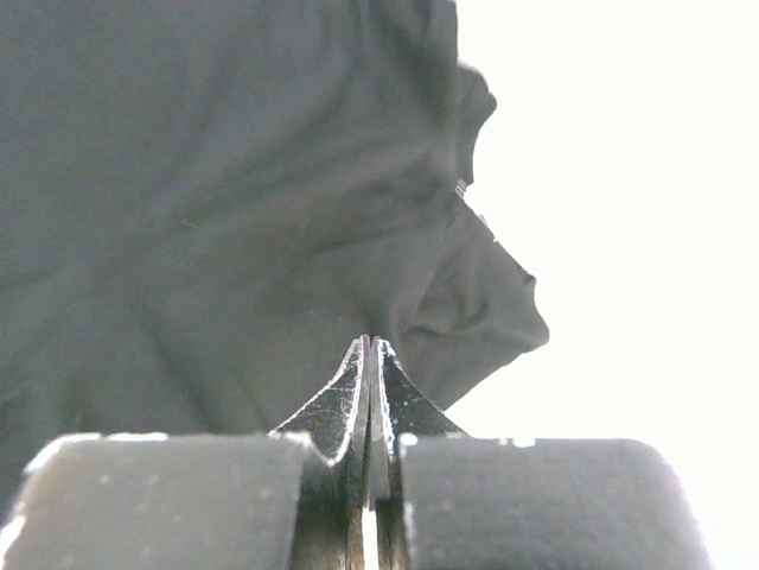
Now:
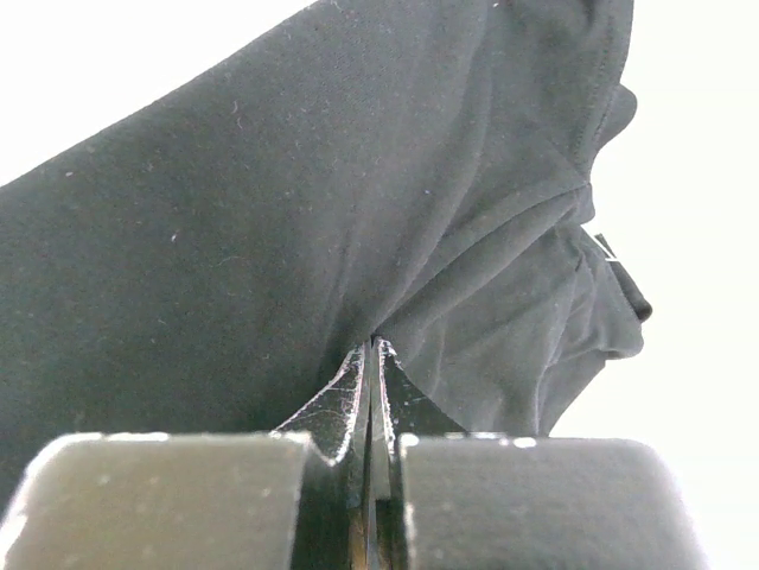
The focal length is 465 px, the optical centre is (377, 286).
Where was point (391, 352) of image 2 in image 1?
moved
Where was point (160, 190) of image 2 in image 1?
out of view
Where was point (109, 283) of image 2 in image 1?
out of view
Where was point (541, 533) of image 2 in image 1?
on the gripper
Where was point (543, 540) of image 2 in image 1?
on the gripper
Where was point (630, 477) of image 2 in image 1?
on the gripper
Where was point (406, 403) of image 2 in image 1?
on the gripper
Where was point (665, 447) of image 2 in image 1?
[578, 181]
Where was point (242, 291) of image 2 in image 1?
out of view
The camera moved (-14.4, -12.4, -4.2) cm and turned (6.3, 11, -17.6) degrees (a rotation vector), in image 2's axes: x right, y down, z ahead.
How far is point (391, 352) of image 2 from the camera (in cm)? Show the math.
Same point in image 1: it moved, so can't triangulate
Estimated depth ≈ 13.1 cm
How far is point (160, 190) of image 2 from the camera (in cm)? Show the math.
Same point in image 1: out of view, so can't triangulate
Estimated depth ≈ 11.9 cm
